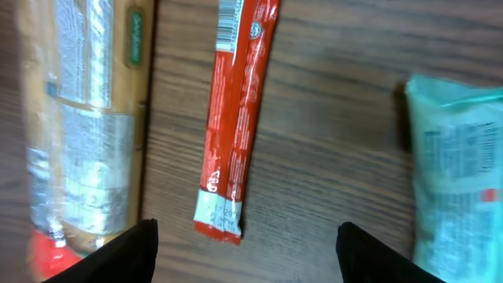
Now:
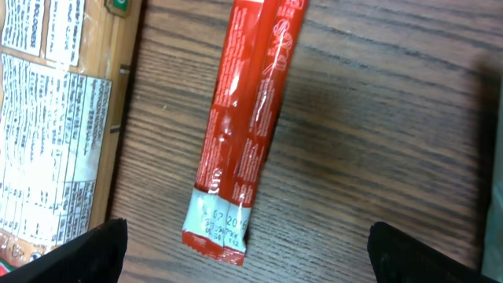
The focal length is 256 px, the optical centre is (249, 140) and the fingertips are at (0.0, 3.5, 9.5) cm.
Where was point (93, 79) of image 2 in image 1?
[121, 116]
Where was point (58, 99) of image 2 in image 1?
[98, 132]
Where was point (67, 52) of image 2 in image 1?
[103, 100]
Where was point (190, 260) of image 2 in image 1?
[201, 243]
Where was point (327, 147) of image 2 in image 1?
[295, 154]
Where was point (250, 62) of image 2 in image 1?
[230, 96]
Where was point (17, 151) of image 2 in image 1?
[73, 169]
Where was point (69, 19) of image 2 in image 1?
[103, 78]
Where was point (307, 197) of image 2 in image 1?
[284, 192]
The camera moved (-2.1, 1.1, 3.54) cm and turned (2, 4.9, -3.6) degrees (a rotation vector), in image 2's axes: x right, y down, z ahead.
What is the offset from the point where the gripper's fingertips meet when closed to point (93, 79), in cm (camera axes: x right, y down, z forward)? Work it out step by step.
In image 1: (121, 116)
Lens distortion: small
With the camera's turn undone = (121, 116) rotated by (-2, -4.9, 3.6) degrees = (94, 115)
Shift in y = 115 − 79 = 36 px
Pixels from centre = 115 − 140 = -25 px
Depth = (focal length × move down − pixels from centre × move ahead) ÷ shift = (256 × 1.1 − (-25) × 3.54) ÷ 36 = (281.6 − (-88.5)) ÷ 36 = 370.1 ÷ 36 = 10.3 cm
Right of the camera = (x − centre x) × depth ÷ focal length = (93 − 249) × 10.3 ÷ 256 = -6.3 cm
Down from the camera = (y − centre y) × depth ÷ focal length = (79 − 140) × 10.3 ÷ 256 = -2.5 cm
Offset = (right, down, depth) − fingertips = (-6.3, -2.5, 10.3) − (0.0, 3.5, 9.5) = (-6.3, -6.0, 0.8) cm
If I closed now, would that point be between the fingertips? no
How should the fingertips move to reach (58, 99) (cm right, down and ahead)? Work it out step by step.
In image 1: (98, 132)
Lens distortion: small
With the camera's turn undone = (98, 132) rotated by (-2, -4.9, 3.6) degrees = (68, 130)
Shift in y = 130 − 99 = 31 px
Pixels from centre = 130 − 140 = -10 px
Depth = (focal length × move down − pixels from centre × move ahead) ÷ shift = (256 × 1.1 − (-10) × 3.54) ÷ 31 = (281.6 − (-35.4)) ÷ 31 = 317 ÷ 31 = 10.2 cm
Right of the camera = (x − centre x) × depth ÷ focal length = (58 − 249) × 10.2 ÷ 256 = -7.6 cm
Down from the camera = (y − centre y) × depth ÷ focal length = (99 − 140) × 10.2 ÷ 256 = -1.6 cm
Offset = (right, down, depth) − fingertips = (-7.6, -1.6, 10.2) − (0.0, 3.5, 9.5) = (-7.6, -5.1, 0.7) cm
If I closed now, would that point be between the fingertips? no
